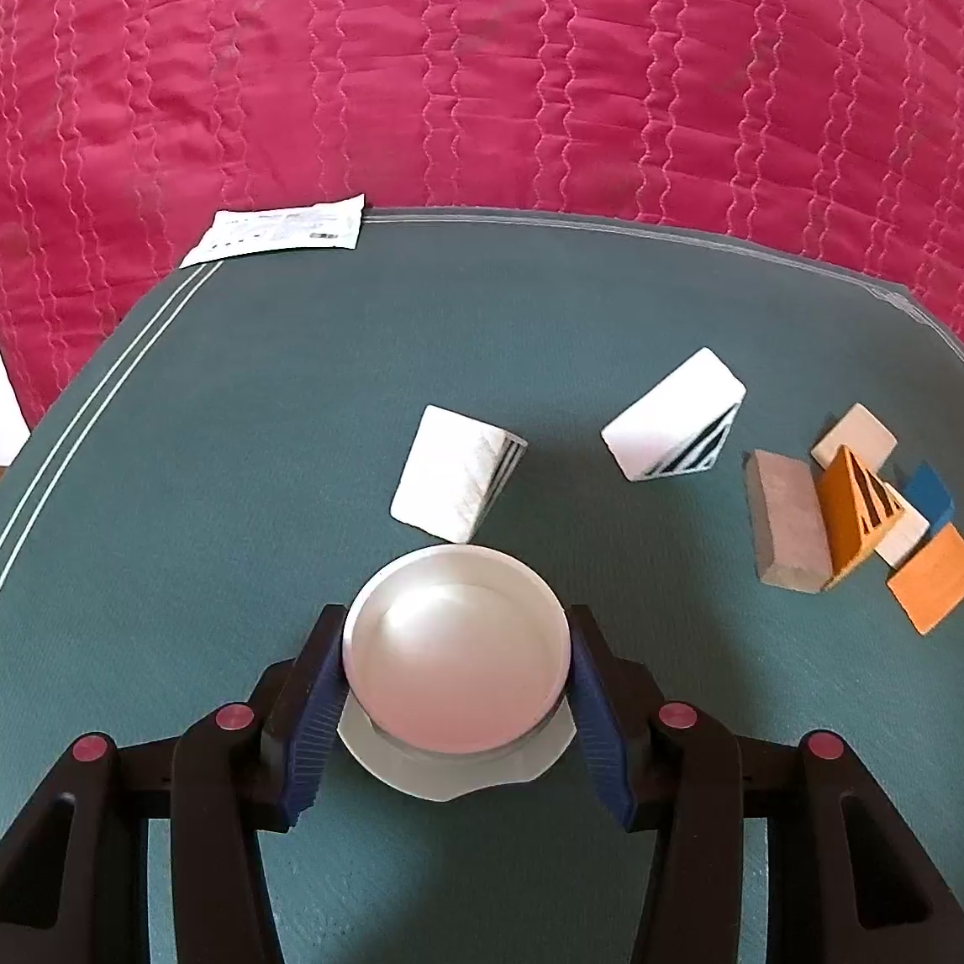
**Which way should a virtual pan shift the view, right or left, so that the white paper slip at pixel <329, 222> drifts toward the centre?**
Left.

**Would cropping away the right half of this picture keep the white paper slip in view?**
Yes.

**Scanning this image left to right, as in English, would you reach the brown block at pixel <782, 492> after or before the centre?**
After.

